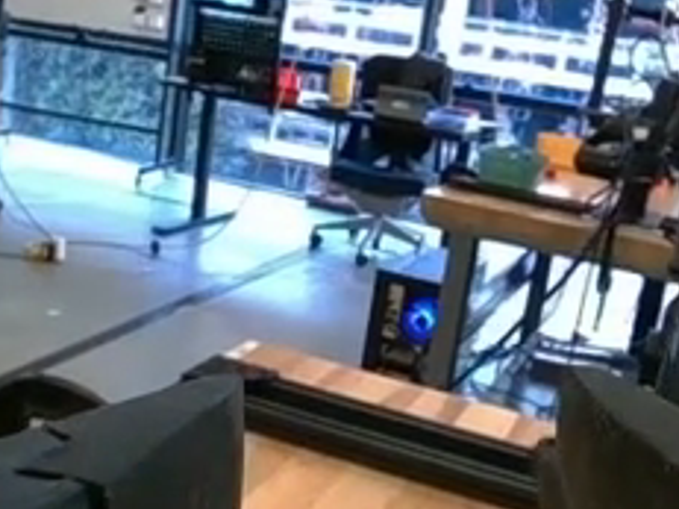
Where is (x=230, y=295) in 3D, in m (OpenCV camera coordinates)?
(-0.434, 0.163, 3.772)

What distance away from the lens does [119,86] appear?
492.1 cm

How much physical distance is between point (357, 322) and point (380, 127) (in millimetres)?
771

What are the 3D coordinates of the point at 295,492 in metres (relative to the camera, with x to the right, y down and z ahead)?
(-0.031, 0.165, 0.660)

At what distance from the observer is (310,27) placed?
4641 mm

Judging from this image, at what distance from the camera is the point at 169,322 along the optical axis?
11.072ft

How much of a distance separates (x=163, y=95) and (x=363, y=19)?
43.21 inches

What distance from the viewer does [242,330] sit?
3.375m

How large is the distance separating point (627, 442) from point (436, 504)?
0.608 meters

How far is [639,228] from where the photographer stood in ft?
6.315

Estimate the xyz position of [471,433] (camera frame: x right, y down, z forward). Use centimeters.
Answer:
(10.5, 14.3, 76.4)

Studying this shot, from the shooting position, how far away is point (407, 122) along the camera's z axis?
3686 millimetres

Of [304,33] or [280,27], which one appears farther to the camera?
[304,33]

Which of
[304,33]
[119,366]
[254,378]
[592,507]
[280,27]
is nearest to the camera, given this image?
[592,507]

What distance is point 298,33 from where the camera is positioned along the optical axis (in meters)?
4.532

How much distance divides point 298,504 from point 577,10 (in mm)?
3932

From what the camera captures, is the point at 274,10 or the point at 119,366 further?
the point at 274,10

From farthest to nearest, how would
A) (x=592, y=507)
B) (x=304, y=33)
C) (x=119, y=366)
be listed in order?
(x=304, y=33) > (x=119, y=366) > (x=592, y=507)

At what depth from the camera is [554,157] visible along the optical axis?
2208 millimetres

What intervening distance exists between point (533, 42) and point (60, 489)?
4.418 metres

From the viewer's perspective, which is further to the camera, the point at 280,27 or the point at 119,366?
the point at 280,27

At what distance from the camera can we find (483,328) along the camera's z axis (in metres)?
2.794

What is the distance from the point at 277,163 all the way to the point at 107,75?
1.040 meters
